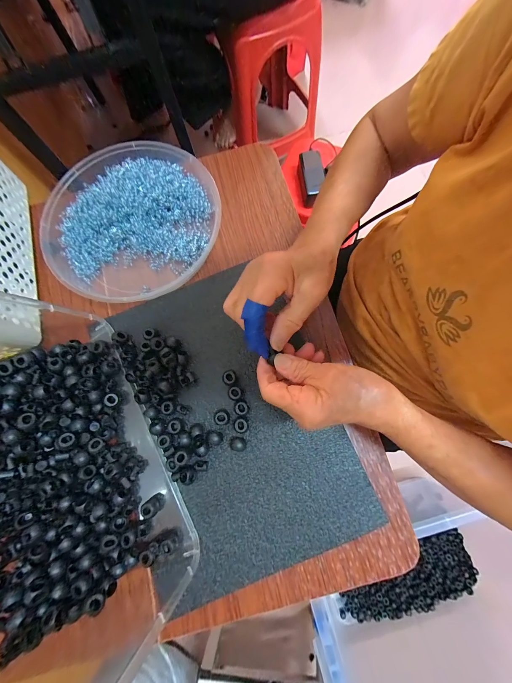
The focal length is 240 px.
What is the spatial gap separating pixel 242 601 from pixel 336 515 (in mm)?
134

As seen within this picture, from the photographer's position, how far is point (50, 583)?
225 mm

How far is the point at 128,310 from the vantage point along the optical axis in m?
0.320

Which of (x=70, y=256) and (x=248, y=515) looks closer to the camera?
(x=248, y=515)

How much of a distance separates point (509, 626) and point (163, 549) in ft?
3.258

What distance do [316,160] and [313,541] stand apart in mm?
788

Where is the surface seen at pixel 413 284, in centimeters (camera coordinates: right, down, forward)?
(16.1, -5.9, 25.0)

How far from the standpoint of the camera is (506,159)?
16.2 cm

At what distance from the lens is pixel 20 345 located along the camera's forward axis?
296mm

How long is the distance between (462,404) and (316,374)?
15.5 cm

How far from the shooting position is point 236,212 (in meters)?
0.355

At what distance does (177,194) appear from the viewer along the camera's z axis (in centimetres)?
33.6

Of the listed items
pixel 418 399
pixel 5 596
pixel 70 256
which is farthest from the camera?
pixel 70 256

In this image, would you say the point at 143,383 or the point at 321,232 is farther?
the point at 143,383

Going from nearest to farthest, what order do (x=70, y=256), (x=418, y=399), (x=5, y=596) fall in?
(x=5, y=596)
(x=418, y=399)
(x=70, y=256)

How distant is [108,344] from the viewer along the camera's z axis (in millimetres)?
298

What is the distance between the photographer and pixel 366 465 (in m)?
0.276

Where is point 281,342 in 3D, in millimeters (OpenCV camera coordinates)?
(23, 1, 225)

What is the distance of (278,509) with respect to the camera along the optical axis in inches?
10.34

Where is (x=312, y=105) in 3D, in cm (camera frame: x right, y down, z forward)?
(18.7, -78.1, 80.7)

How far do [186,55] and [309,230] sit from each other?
769 millimetres

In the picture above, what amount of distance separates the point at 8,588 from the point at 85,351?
21.7cm

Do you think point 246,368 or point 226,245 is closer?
point 246,368
